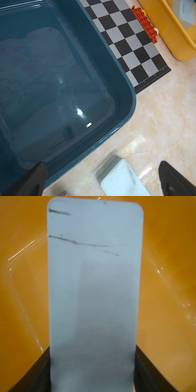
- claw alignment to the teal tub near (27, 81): 15.1 cm left; 1.6 cm up
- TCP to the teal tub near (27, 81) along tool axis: 16.4 cm
